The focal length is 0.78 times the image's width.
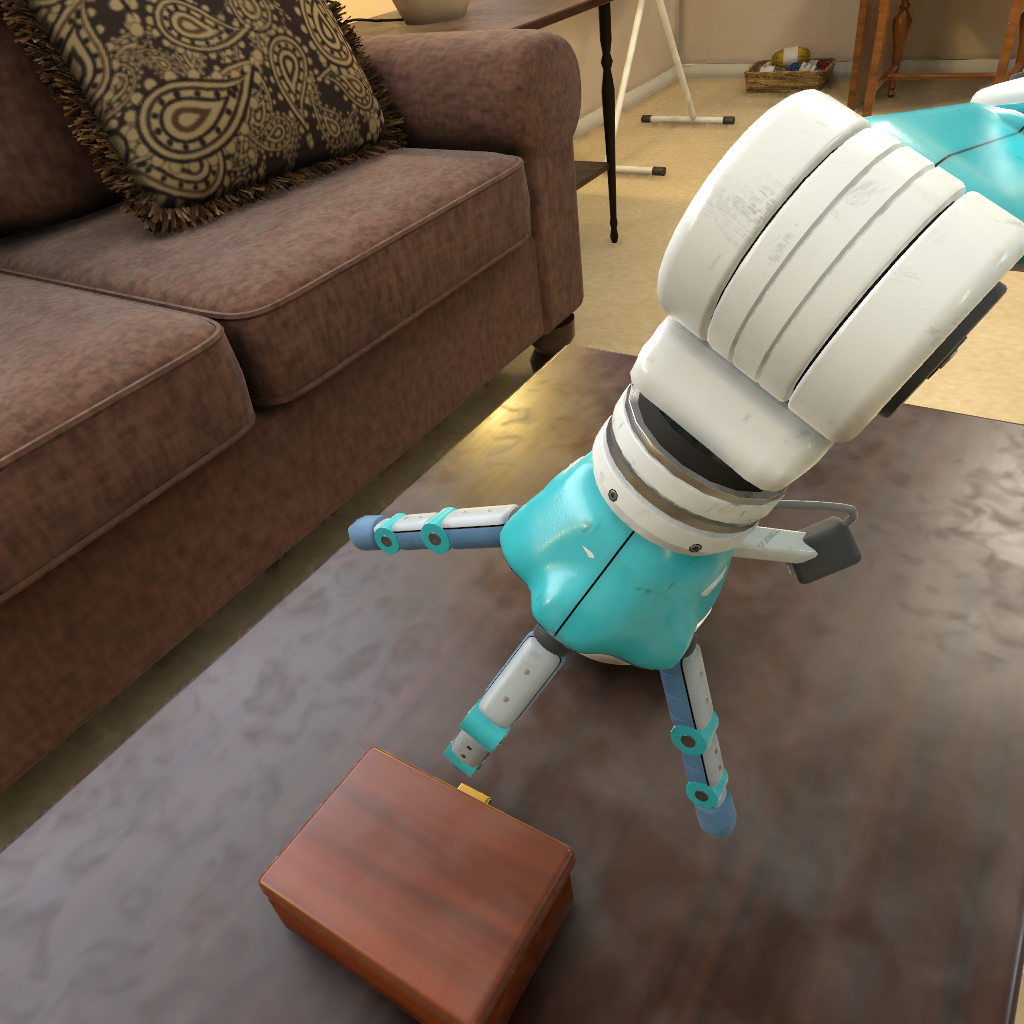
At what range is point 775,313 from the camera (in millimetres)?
194

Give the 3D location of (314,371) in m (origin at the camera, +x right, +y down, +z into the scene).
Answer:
(-0.251, -0.179, 1.024)

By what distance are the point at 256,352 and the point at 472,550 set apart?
0.483 metres

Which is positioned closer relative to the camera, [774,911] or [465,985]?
[465,985]

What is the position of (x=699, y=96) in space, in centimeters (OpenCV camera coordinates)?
(80.9, -179.3, 347.9)

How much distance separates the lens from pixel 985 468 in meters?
0.630

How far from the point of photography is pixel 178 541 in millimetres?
961

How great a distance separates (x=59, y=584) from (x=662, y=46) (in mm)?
3684

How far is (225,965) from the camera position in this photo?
0.401m

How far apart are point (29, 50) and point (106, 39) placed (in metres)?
0.101

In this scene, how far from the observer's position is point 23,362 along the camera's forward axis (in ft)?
2.783

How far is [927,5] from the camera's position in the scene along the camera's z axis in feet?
10.356

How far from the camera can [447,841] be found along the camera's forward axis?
0.390m

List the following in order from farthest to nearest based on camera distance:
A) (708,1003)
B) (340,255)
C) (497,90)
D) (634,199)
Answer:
(634,199) → (497,90) → (340,255) → (708,1003)

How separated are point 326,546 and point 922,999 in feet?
3.674

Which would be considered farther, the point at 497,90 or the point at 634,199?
the point at 634,199

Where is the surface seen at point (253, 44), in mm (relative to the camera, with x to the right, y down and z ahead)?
(-373, -674, 1161)

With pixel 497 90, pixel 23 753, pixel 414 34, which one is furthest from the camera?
pixel 414 34

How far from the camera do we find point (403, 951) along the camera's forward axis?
0.352 metres

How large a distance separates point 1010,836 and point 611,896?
20.2 cm

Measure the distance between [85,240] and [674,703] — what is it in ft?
3.937

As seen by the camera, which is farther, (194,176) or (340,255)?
(194,176)

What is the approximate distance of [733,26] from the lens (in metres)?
3.567
